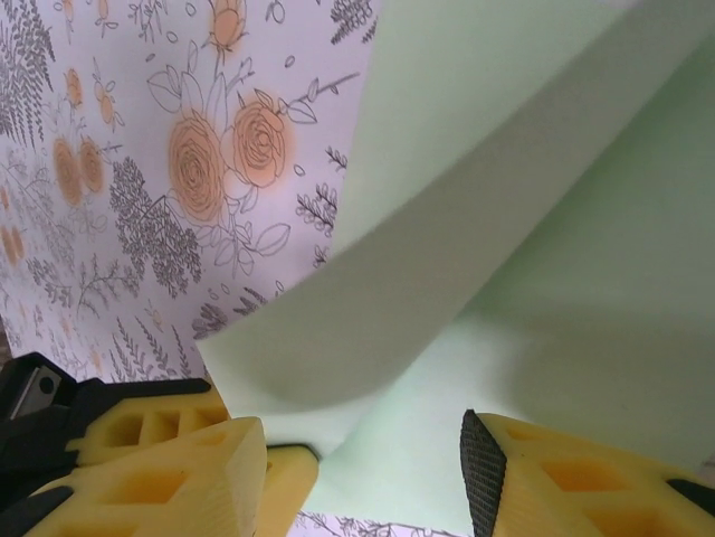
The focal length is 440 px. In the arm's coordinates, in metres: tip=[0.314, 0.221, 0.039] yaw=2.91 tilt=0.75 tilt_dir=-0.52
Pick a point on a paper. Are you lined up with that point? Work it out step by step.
Paper: pixel (177, 131)
Spot straight below the gripper: (436, 383)
Offset right in the image ≈ -0.116 m
Offset up in the image ≈ 0.068 m
Image right, in the arm's axes = (cos(yaw), sin(yaw)) = (cos(2.91), sin(2.91)) = (-0.973, 0.230)
Image up, in the arm's axes = (-sin(yaw), cos(yaw)) = (-0.230, -0.973)
Move = offset right × image right + offset up × image up = -0.116 × (-0.973, 0.230) + 0.068 × (-0.230, -0.973) = (0.097, -0.093) m
Target = tip + move = (0.314, 0.221) + (0.097, -0.093) = (0.411, 0.128) m
Length of the move = √(0.097² + (-0.093)²) = 0.134 m
Lined up (within 0.02 m)? 0.134 ≥ 0.02, so no
